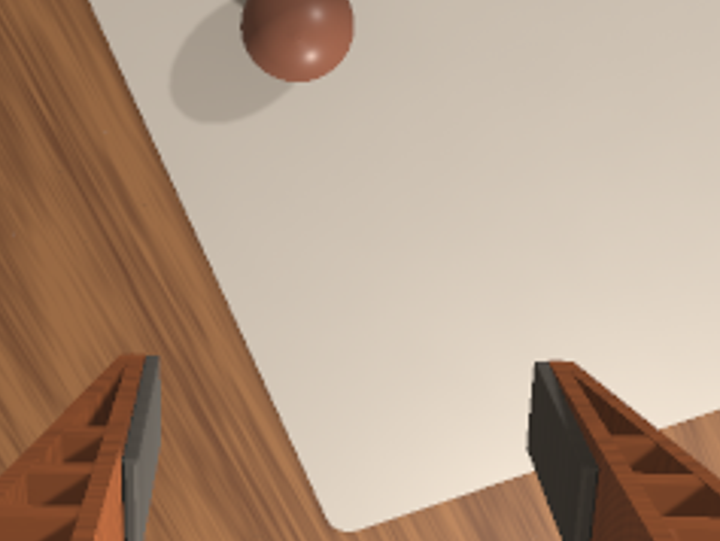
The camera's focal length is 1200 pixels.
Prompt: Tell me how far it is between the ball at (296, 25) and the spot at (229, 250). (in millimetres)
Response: 115 millimetres

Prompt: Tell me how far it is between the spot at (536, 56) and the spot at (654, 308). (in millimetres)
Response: 123 millimetres

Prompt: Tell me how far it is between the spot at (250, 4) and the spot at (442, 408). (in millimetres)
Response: 203 millimetres

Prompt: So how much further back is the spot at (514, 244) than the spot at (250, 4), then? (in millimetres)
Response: 75 millimetres

